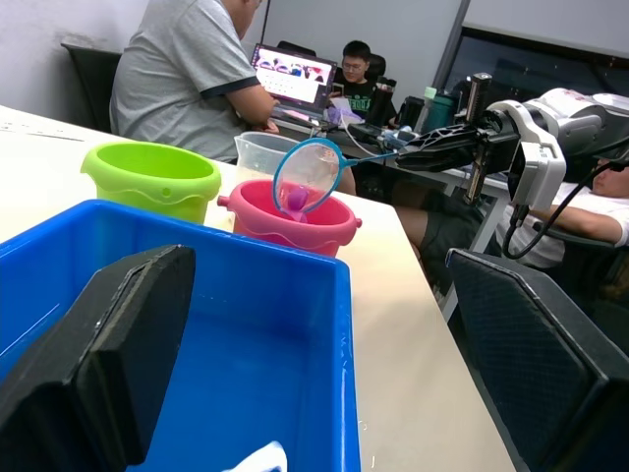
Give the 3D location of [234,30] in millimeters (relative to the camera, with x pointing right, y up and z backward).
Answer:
(-193, 525, -992)

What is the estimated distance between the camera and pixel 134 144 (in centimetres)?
38.1

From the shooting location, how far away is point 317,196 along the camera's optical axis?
14.41 inches

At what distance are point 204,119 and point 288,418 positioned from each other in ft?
3.118

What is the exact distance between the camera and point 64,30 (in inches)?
34.34

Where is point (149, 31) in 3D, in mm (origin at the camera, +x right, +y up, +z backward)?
(-403, 513, -973)

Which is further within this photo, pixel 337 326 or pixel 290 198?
pixel 290 198

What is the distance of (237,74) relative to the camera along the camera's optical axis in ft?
3.247

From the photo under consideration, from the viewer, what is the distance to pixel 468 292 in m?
0.088

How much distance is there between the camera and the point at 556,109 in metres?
0.346

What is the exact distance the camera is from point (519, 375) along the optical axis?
69 mm

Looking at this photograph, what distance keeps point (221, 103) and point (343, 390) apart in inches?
39.94

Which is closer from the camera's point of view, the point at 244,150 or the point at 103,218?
the point at 103,218

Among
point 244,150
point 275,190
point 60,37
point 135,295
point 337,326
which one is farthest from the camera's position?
point 60,37

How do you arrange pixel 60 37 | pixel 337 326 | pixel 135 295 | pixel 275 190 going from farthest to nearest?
pixel 60 37 → pixel 275 190 → pixel 337 326 → pixel 135 295

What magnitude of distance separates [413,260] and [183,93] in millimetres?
781

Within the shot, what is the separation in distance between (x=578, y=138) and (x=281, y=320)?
0.306 meters

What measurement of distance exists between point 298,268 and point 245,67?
0.871 m

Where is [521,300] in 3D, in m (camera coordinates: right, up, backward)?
(0.038, -0.012, -0.069)

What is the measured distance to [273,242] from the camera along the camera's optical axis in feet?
1.037

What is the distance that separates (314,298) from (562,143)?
10.33 inches

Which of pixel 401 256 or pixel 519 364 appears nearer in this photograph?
pixel 519 364

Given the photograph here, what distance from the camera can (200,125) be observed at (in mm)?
1039
